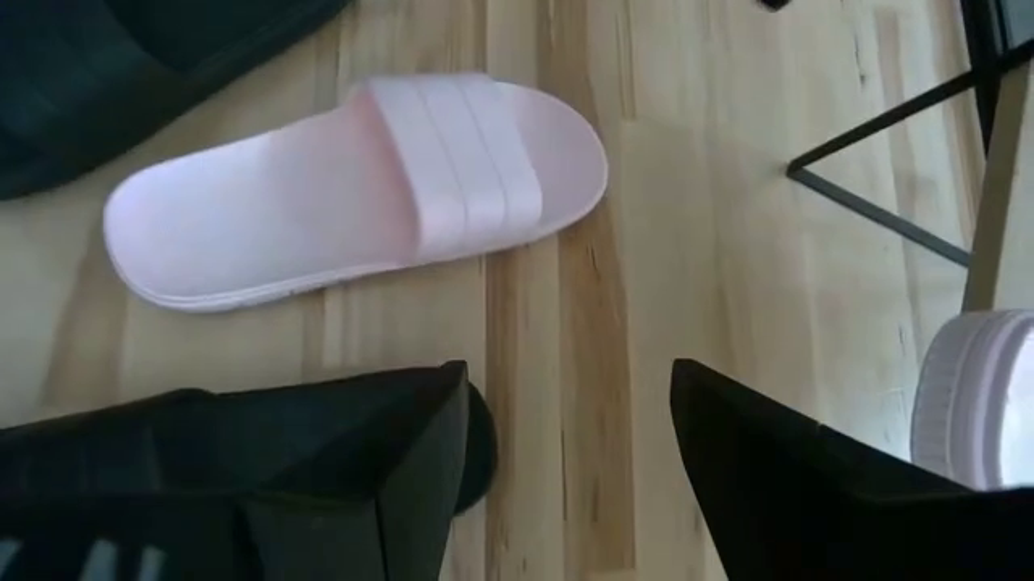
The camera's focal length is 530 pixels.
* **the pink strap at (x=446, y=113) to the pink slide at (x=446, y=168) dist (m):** 0.03
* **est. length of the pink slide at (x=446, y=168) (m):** 0.26
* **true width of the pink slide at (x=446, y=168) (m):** 0.09
